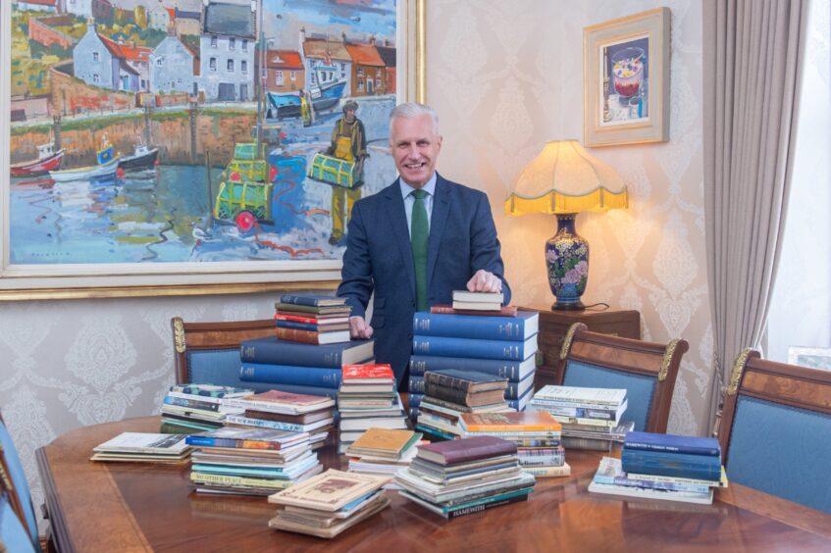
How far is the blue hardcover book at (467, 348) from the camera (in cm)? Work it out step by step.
Edges: (412, 348), (538, 348)
Physical span ≈ 31.4 cm
Span in pixels = 538 - 412 = 126 px
Focal length ≈ 860 px
Depth = focal length * physical span / span in pixels = 860 * 31.4 / 126 = 214.3 cm
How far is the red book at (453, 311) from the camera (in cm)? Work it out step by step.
Edges: (429, 310), (518, 311)
Physical span ≈ 22.4 cm
Span in pixels = sqrt((518 - 429)^2 + (311 - 310)^2) = 89 px
Depth = focal length * physical span / span in pixels = 860 * 22.4 / 89 = 216.4 cm
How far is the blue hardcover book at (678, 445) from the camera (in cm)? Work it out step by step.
Edges: (624, 439), (721, 448)
Physical span ≈ 19.6 cm
Span in pixels = sqrt((721 - 624)^2 + (448 - 439)^2) = 97 px
Depth = focal length * physical span / span in pixels = 860 * 19.6 / 97 = 173.8 cm
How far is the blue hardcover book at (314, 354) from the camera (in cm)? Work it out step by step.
Edges: (240, 350), (373, 355)
Physical span ≈ 34.4 cm
Span in pixels = sqrt((373 - 240)^2 + (355 - 350)^2) = 133 px
Depth = focal length * physical span / span in pixels = 860 * 34.4 / 133 = 222.4 cm
